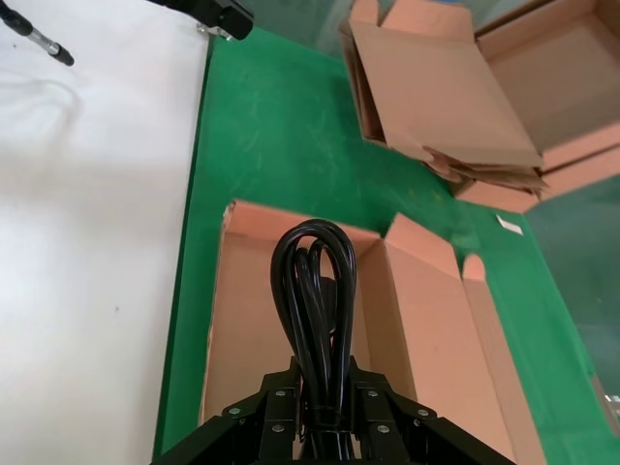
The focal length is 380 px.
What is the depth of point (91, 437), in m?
0.278
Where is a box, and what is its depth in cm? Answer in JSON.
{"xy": [477, 110], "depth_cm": 51.8}
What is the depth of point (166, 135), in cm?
47.2
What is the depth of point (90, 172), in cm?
39.7
